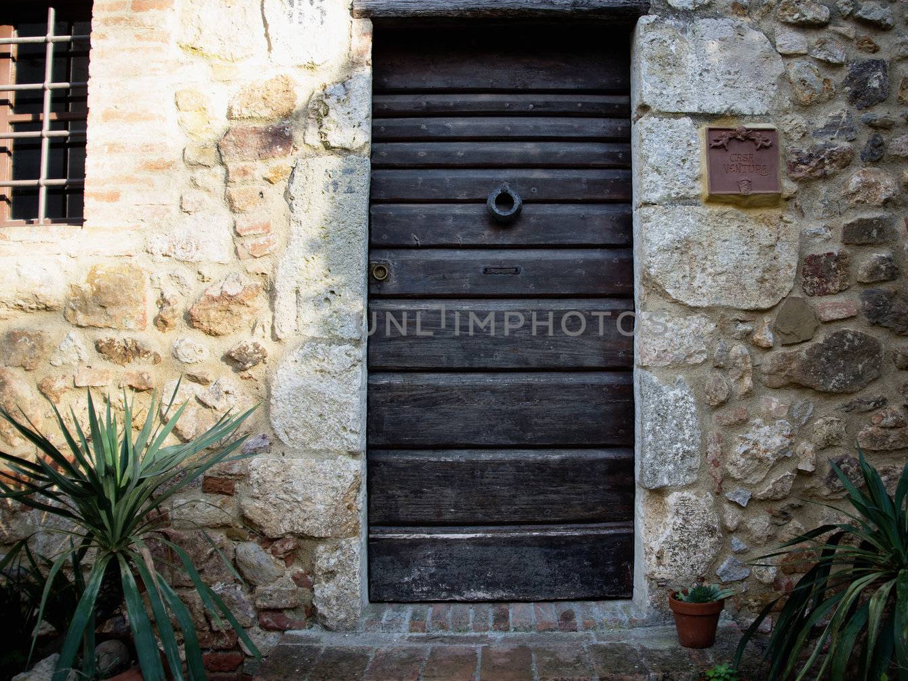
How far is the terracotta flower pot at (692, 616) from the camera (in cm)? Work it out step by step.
Endpoints: (672, 592), (712, 645)
True size ≈ 21.4 cm
Size in the image = √((712 − 672)² + (645 − 592)²) = 66 px
Focal length ≈ 680 px
Distance = focal length × true size ÷ size in the image = 680 × 21.4 ÷ 66 = 220.5 cm
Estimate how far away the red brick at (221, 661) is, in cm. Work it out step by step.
Endpoints: (203, 661), (244, 660)
True size ≈ 14.2 cm
Size in the image = √((244 − 203)² + (661 − 660)²) = 41 px
Distance = focal length × true size ÷ size in the image = 680 × 14.2 ÷ 41 = 235.5 cm
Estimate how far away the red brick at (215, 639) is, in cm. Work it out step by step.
Endpoints: (198, 640), (237, 639)
True size ≈ 13.4 cm
Size in the image = √((237 − 198)² + (640 − 639)²) = 39 px
Distance = focal length × true size ÷ size in the image = 680 × 13.4 ÷ 39 = 233.6 cm
